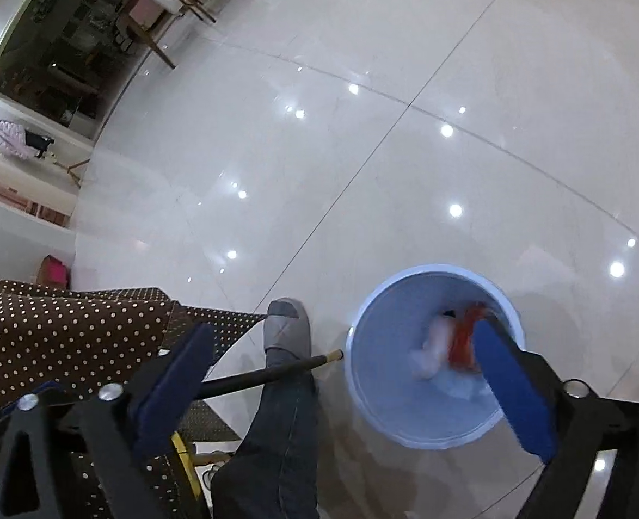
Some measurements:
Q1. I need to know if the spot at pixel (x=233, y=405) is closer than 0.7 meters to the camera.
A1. no

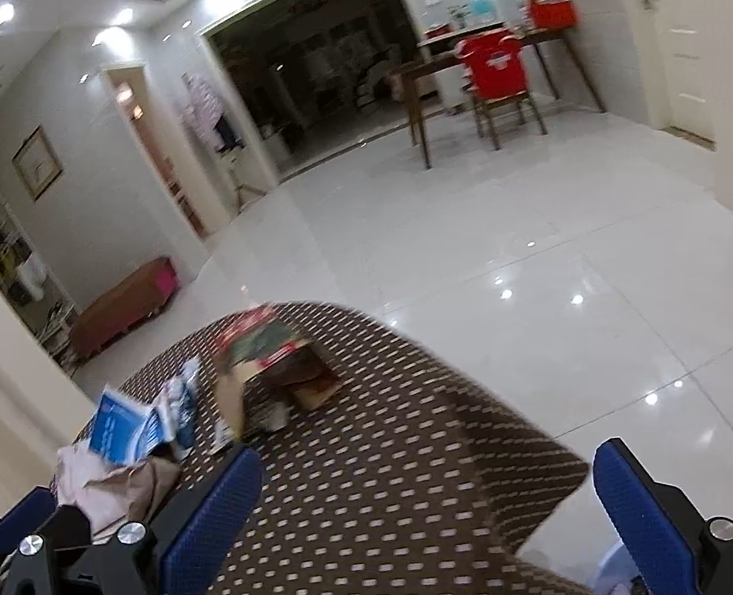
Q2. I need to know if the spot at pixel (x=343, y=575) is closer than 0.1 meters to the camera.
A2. no

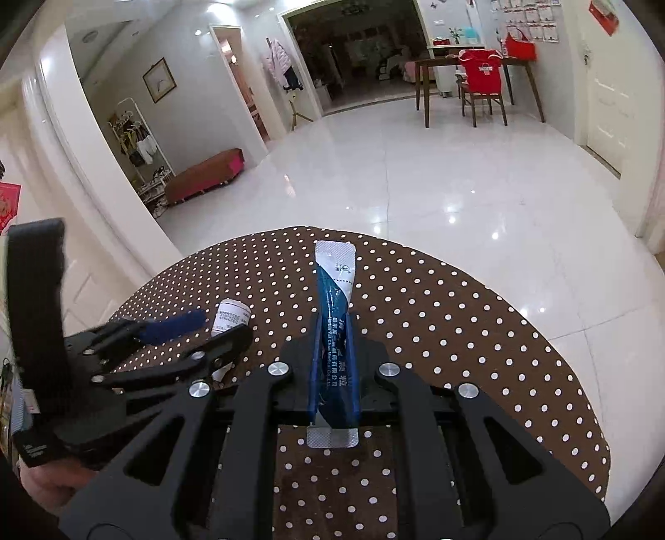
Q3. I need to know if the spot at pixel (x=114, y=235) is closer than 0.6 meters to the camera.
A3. no

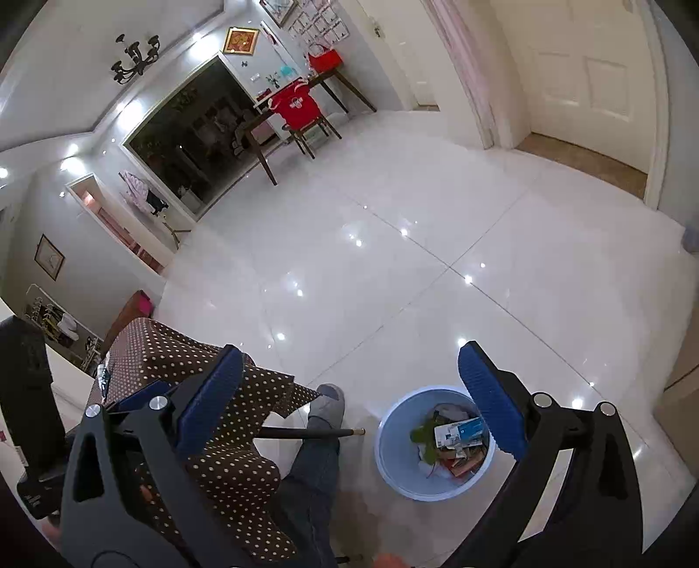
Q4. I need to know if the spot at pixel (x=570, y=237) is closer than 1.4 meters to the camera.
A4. yes

